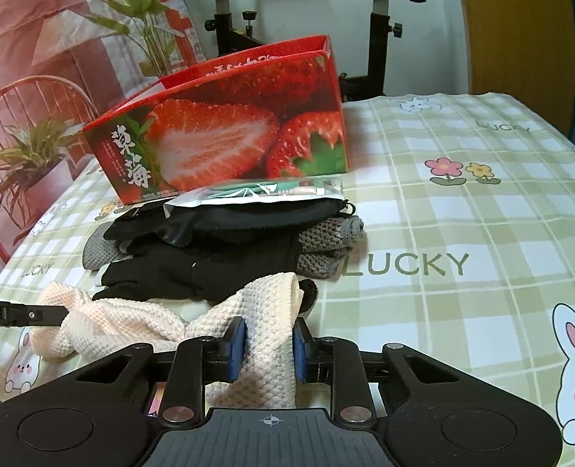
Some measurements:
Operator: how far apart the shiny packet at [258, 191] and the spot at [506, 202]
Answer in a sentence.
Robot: The segment joining the shiny packet at [258, 191] and the spot at [506, 202] has a length of 22cm.
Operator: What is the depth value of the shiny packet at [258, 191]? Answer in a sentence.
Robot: Measured from the camera, the shiny packet at [258, 191] is 24cm away.
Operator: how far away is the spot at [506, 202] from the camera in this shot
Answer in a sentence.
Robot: The z-distance from the camera to the spot at [506, 202] is 22cm.
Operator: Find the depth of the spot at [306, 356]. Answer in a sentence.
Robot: The camera sees the spot at [306, 356] at a depth of 9cm.
